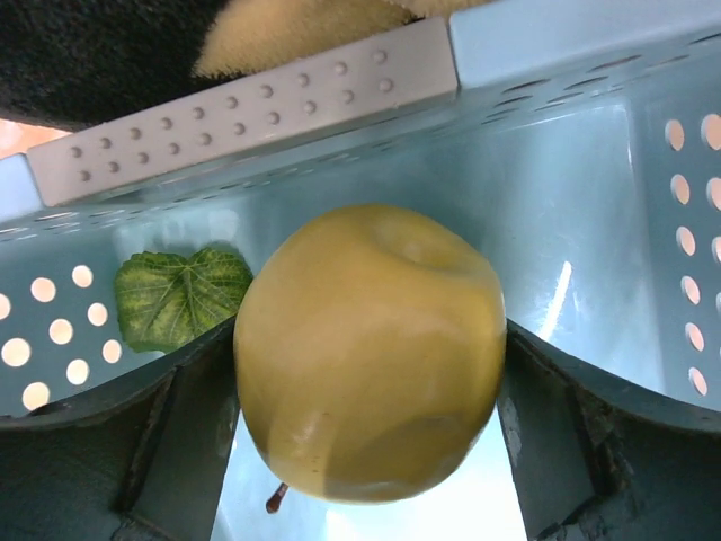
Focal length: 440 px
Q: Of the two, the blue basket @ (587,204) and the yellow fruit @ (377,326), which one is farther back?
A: Probably the blue basket.
